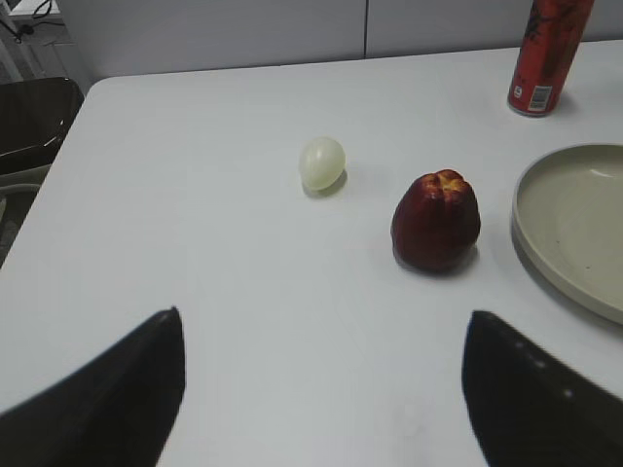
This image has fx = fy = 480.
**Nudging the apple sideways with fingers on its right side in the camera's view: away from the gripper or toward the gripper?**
Toward the gripper

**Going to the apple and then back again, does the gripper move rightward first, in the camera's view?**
Yes

